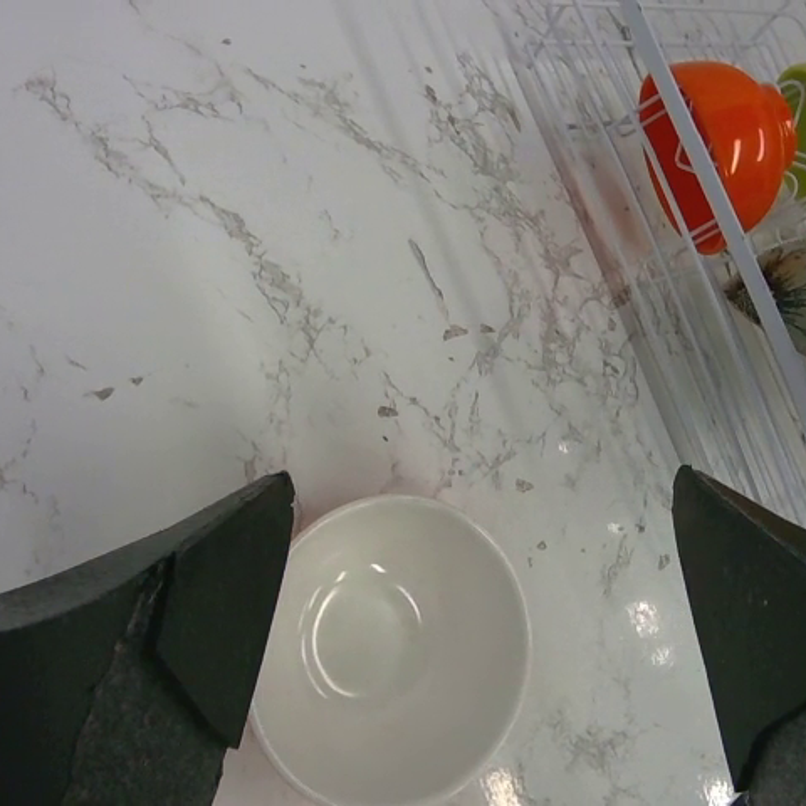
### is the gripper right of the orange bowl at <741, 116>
No.

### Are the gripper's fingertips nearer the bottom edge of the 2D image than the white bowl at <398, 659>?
No.

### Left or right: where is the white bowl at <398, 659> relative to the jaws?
Left.

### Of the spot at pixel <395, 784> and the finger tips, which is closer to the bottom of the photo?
The spot at pixel <395, 784>.

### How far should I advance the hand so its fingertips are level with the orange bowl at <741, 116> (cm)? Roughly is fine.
26 cm.

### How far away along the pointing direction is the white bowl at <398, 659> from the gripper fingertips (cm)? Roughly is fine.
2 cm.

